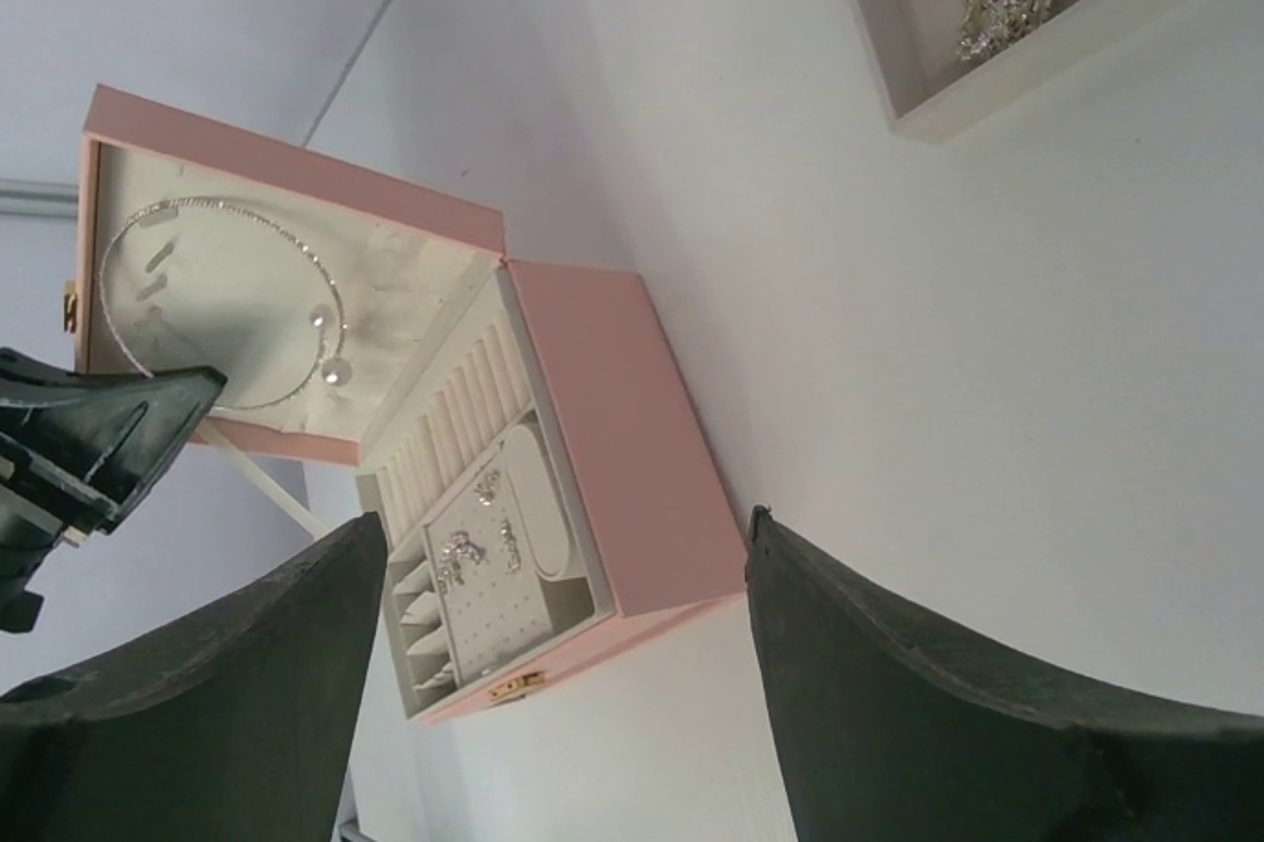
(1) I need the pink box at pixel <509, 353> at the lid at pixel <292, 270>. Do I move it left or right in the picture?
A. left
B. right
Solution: A
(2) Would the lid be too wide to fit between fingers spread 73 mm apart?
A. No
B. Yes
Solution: B
